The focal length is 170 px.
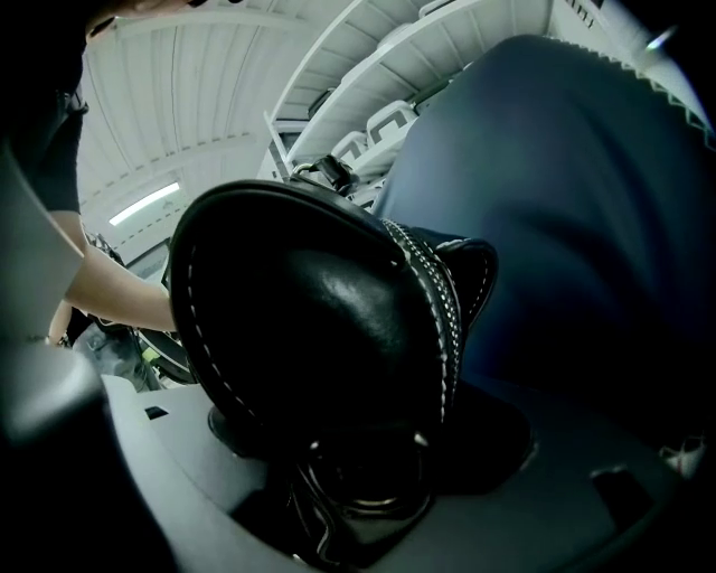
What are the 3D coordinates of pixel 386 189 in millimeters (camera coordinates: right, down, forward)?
(53, -185, 292)

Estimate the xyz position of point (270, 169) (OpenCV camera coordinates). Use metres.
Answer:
(-2.434, -3.244, 3.799)

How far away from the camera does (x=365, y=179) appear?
1237 mm

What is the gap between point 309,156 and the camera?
3.972 feet

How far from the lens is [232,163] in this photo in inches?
90.41

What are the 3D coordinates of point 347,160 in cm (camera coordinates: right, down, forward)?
(-7.4, -83.7, 96.5)

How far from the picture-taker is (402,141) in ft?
2.083

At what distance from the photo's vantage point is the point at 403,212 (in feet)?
0.864

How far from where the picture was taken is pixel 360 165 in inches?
31.76

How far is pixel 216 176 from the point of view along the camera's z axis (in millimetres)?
2362

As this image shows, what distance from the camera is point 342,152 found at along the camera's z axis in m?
0.950

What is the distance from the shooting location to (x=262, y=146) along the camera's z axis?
2.281m
